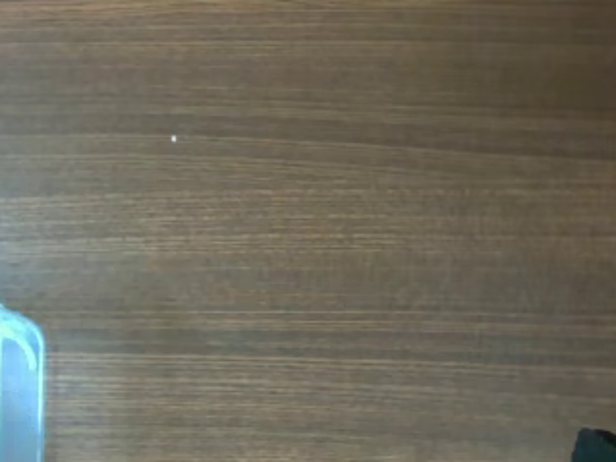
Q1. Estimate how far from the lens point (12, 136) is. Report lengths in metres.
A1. approximately 0.371 m

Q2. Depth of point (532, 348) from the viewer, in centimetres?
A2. approximately 34.9 cm

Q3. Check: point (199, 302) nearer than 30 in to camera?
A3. yes

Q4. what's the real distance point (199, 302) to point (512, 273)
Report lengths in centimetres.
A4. approximately 17.6 cm

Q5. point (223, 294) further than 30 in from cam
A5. no

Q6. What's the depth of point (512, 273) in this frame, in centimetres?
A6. approximately 36.0 cm

